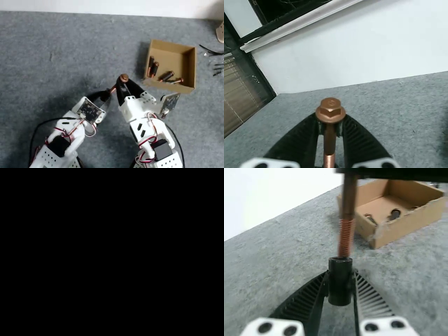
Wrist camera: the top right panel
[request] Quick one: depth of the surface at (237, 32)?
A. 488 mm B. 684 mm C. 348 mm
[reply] B. 684 mm
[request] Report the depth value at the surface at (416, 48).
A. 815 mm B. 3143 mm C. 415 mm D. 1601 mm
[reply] C. 415 mm
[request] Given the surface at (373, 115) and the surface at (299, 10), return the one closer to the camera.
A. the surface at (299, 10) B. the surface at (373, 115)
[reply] B. the surface at (373, 115)
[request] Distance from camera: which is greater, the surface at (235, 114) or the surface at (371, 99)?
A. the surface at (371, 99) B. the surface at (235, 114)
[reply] B. the surface at (235, 114)
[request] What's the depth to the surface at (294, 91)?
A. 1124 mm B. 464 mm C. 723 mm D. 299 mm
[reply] C. 723 mm
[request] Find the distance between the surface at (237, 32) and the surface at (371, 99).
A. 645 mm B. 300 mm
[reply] A. 645 mm
